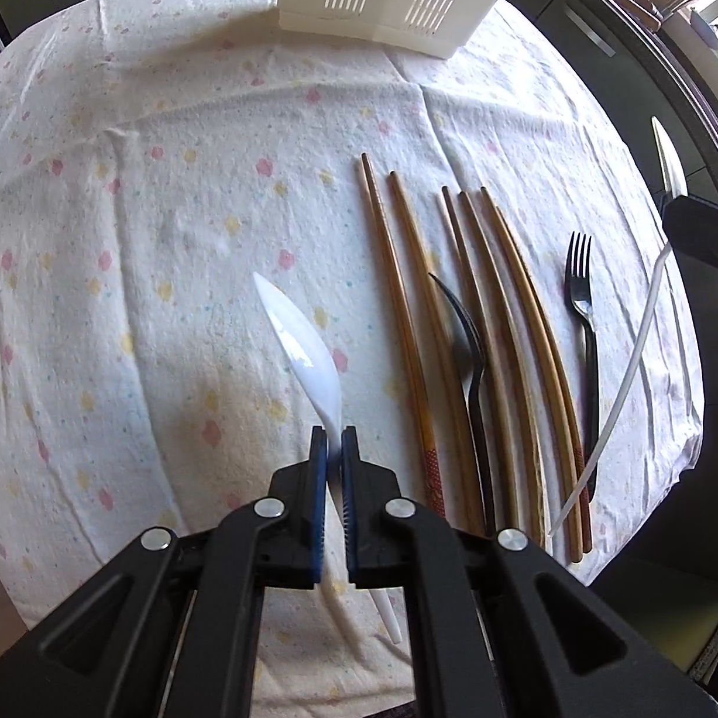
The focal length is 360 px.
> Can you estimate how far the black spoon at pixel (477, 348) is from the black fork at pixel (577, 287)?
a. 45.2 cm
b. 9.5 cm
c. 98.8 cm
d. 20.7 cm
b
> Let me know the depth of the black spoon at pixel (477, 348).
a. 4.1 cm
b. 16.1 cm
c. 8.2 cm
b
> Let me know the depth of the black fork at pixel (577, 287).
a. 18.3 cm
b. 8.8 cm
a
